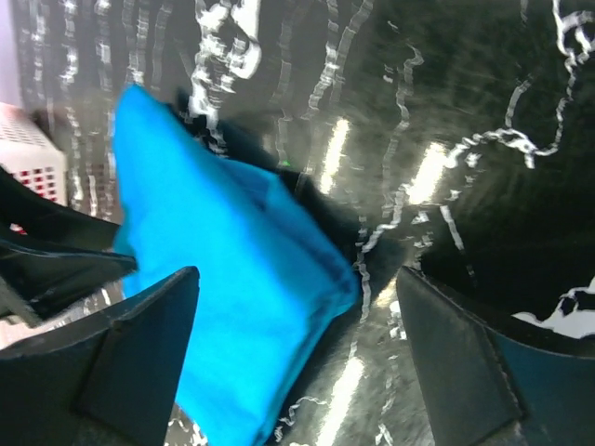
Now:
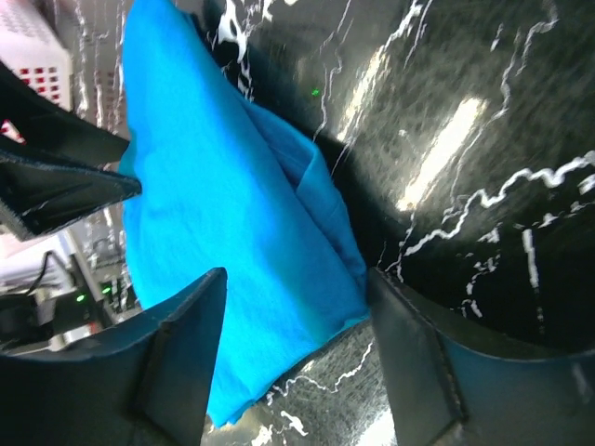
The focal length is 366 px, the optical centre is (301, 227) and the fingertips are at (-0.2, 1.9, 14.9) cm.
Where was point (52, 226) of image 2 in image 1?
[58, 310]
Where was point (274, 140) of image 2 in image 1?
[245, 181]
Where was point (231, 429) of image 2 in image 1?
out of view
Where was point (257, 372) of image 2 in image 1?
[259, 387]
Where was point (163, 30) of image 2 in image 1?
[145, 116]
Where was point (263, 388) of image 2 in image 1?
[268, 409]
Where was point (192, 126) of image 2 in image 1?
[175, 183]
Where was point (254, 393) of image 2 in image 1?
[261, 419]
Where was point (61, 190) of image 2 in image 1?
[66, 276]
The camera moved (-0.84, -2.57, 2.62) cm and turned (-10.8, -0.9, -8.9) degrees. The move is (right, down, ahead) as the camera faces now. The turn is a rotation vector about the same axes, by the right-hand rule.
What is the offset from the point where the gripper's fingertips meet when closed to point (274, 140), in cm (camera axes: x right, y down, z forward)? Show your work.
In image 1: (245, 181)
Lens distortion: small
With the camera's turn undone = (245, 181) rotated by (10.8, 0.9, 8.9) degrees = (262, 101)
Disparity in y = 101 - 140 = -39 px
Pixels from centre = 101 - 227 = -126 px
Depth = (focal length · move down - pixels from centre · move ahead) / disparity = (366 · (-2.57) - (-126) · 2.62) / (-39) = (-940.62 - (-330.12)) / (-39) = -610.5 / (-39) = 15.7 cm
Right of the camera = (x - centre x) · depth / focal length = (274 - 301) · 15.7 / 366 = -1.2 cm
Down from the camera = (y - centre y) · depth / focal length = (140 - 227) · 15.7 / 366 = -3.7 cm
From the fingertips = (right, down, depth) - fingertips = (-1.2, -3.7, 15.7) - (-0.2, 1.9, 14.9) = (-1.0, -5.6, 0.8) cm
Between the fingers? no
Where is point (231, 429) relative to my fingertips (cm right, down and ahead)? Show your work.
In image 1: out of view, so can't triangulate
Depth ≈ 30.0 cm
Right of the camera ≈ -5.8 cm
Down from the camera ≈ 16.8 cm
From the fingertips = (right, down, depth) - fingertips = (-5.8, 16.8, 30.0) - (-0.2, 1.9, 14.9) = (-5.6, 14.9, 15.1) cm
Between the fingers? no
